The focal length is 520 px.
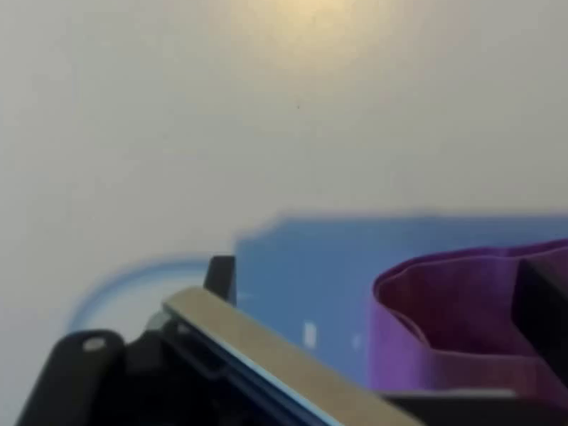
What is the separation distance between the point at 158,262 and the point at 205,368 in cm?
13.9

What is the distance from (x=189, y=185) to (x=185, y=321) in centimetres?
11.7

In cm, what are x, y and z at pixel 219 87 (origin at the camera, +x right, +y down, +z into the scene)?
(-2.6, -5.1, 21.0)

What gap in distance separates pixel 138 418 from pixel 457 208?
0.472ft

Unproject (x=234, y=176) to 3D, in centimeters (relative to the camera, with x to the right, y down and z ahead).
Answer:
(-2.1, -1.5, 21.7)

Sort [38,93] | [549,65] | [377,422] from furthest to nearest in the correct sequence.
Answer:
[38,93]
[549,65]
[377,422]

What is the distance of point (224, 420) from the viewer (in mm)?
97

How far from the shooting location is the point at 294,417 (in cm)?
8.0

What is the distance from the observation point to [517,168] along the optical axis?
198 millimetres

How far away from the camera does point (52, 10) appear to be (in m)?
0.21

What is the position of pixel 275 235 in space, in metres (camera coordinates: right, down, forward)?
(-0.004, 0.009, 0.220)

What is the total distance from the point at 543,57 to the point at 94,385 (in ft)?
0.60

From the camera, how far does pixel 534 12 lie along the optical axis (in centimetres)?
18.6

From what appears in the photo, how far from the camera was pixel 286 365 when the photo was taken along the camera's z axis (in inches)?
3.62

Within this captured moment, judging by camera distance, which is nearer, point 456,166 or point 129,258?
point 456,166

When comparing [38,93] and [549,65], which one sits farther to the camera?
[38,93]

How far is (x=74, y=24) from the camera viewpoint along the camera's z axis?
21.3cm

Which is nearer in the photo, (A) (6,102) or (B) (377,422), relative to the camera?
(B) (377,422)

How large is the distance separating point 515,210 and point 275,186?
0.09 meters

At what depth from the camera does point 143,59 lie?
0.21 meters

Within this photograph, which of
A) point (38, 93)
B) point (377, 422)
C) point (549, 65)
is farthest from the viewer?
point (38, 93)

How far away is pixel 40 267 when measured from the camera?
24.2 centimetres

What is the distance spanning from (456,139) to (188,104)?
107 mm
